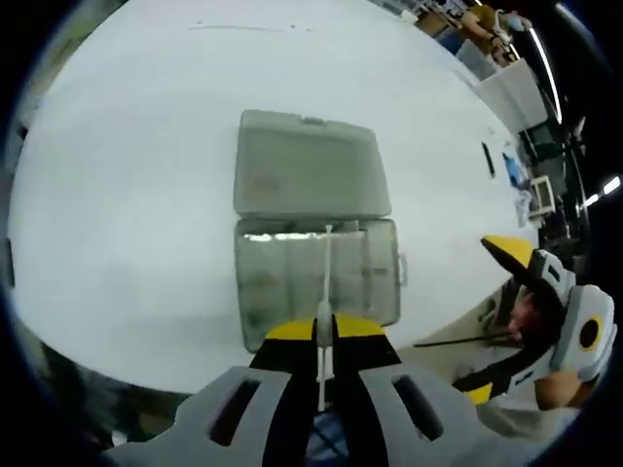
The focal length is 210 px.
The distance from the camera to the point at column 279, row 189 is 7.7 in.
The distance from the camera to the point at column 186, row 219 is 7.1 in.
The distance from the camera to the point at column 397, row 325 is 10.1 in.
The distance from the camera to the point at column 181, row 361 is 5.9 in.
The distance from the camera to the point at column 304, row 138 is 8.7 in.
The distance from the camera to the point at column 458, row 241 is 13.2 in.
